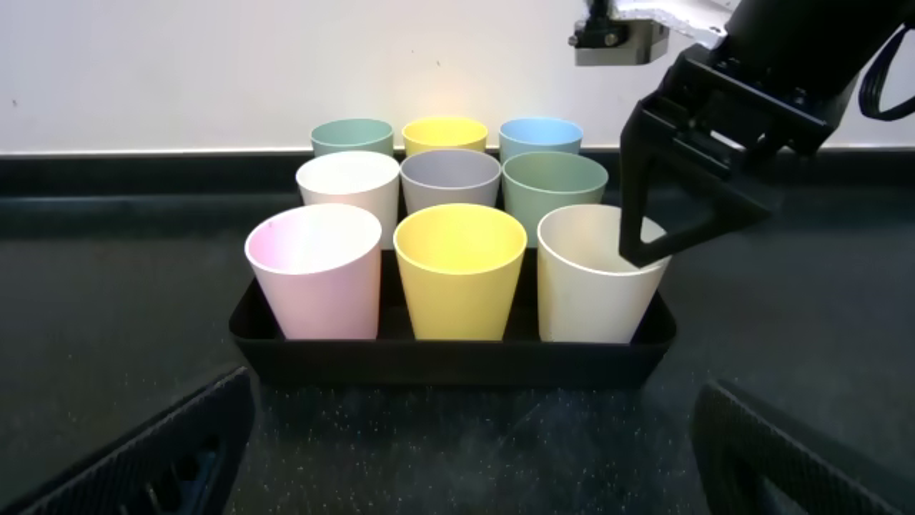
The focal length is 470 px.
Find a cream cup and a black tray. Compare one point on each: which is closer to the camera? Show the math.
Cream cup: at (601, 279), depth ≈ 23.6 cm
Black tray: at (431, 359), depth ≈ 26.7 cm
Comparison: 23.6 < 26.7
Answer: cream cup
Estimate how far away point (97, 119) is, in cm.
45.8
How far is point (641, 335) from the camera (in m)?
0.285
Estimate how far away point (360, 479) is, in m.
0.236
